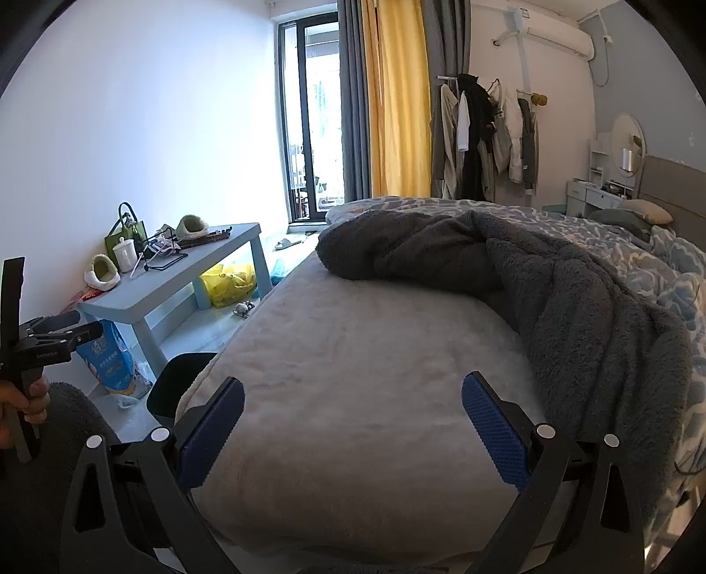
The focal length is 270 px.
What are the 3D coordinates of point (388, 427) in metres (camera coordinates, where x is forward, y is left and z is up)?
(0.261, -0.038, -0.135)

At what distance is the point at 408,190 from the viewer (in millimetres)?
2003

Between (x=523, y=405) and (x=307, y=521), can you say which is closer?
(x=307, y=521)

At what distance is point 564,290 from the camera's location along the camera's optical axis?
285mm

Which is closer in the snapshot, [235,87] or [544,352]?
[544,352]

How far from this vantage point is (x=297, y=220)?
2.667 meters

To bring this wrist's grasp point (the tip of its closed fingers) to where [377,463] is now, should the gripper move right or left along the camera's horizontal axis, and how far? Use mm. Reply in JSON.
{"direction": "right", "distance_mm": 23}

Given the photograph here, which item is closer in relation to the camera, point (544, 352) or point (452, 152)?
point (544, 352)

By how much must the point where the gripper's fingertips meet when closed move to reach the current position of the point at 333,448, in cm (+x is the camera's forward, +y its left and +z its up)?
(11.1, 2.0, -11.2)

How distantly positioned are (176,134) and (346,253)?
132.3 centimetres

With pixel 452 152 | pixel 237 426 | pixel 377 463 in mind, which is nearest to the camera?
pixel 377 463

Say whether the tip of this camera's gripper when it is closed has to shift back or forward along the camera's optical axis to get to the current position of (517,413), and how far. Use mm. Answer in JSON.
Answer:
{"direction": "back", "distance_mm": 56}

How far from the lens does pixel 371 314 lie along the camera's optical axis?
1.528ft

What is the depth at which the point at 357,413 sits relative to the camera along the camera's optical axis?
0.277 m

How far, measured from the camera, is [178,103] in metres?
0.969

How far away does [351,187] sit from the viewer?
2054 mm

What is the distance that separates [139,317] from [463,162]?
1.973 metres

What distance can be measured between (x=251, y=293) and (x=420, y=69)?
201.8 centimetres

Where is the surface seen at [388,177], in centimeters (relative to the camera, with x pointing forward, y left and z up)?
(195.9, -28.0, 94.0)

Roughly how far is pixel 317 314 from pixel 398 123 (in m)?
1.866

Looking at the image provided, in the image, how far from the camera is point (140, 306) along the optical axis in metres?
0.539

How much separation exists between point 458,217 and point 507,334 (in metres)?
0.275

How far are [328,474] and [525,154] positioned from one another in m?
2.190

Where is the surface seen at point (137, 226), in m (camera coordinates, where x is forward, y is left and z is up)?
(0.842, 0.899, 0.300)

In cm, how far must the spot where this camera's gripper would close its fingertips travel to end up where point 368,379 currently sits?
20.5

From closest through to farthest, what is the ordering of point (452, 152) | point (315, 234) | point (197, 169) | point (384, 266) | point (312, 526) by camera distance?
point (312, 526), point (384, 266), point (197, 169), point (452, 152), point (315, 234)

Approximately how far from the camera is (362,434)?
25.4cm
